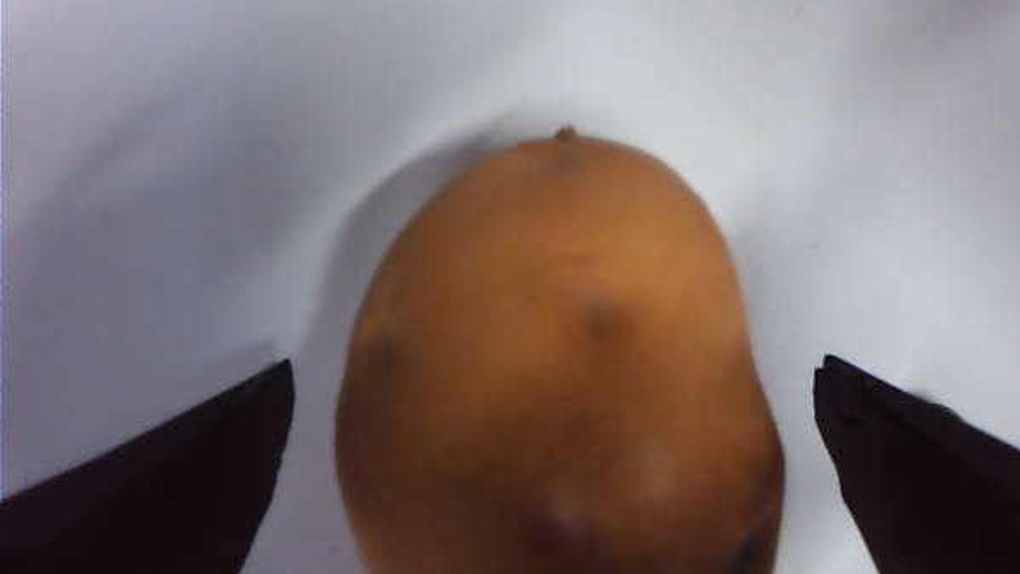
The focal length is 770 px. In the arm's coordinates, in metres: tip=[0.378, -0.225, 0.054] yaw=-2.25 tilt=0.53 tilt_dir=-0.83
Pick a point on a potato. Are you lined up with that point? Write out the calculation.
Potato: pixel (562, 399)
Spot straight below the gripper: (557, 385)
Offset right in the image ≈ -0.002 m
Offset up in the image ≈ 0.000 m
Image right, in the arm's axes = (cos(yaw), sin(yaw)) = (cos(-2.25), sin(-2.25)) = (-0.628, -0.778)
Image up, in the arm's axes = (-sin(yaw), cos(yaw)) = (0.778, -0.628)
Move = offset right × image right + offset up × image up = -0.002 × (-0.628, -0.778) + 0.000 × (0.778, -0.628) = (0.001, 0.002) m
Target = tip + move = (0.378, -0.225) + (0.001, 0.002) = (0.379, -0.223) m
Distance to move = √(0.001² + 0.002²) = 0.002 m
Lined up (within 0.02 m)? 0.002 < 0.02, so yes
